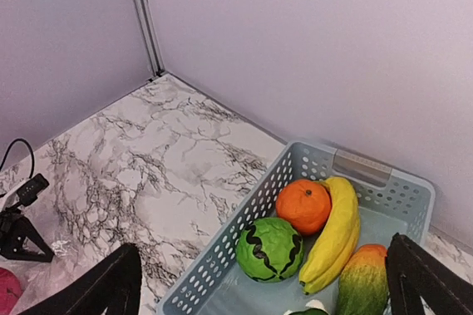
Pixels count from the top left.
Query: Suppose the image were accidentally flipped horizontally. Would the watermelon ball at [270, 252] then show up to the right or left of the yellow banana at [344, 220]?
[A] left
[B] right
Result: B
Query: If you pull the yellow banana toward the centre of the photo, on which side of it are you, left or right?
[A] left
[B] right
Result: A
